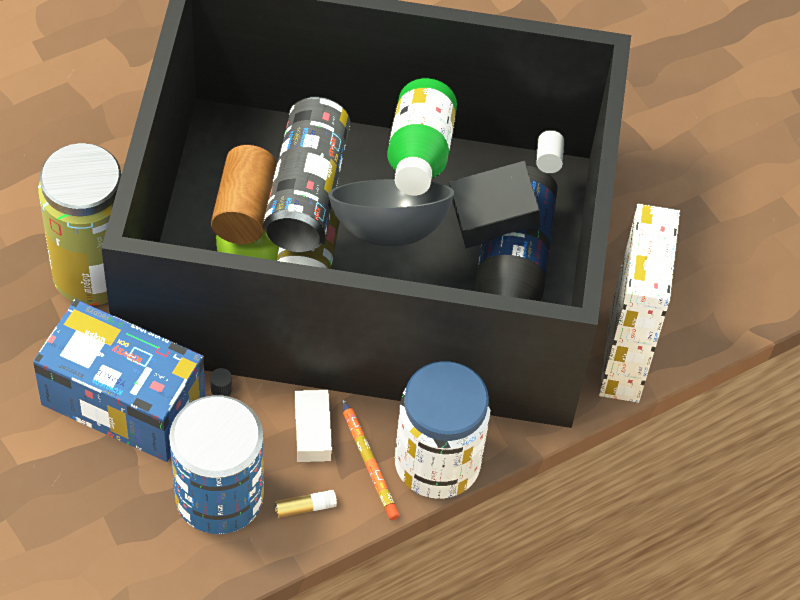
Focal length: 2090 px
point-to-point distance the jar at <78, 217>–the pen at <370, 462> ... 0.32 metres
the spot at <494, 470> z-depth ... 1.77 metres
the jar at <78, 217> distance from lens ... 1.72 metres
distance between the bowl at <389, 219> and the spot at <762, 318> ... 0.38 metres
range to the spot at <448, 497> ... 1.75 metres
the pen at <370, 462> depth from viewpoint ... 1.76 metres
depth at the bowl at <389, 219> ... 1.69 metres
the spot at <172, 214> depth (from camera) ... 1.89 metres
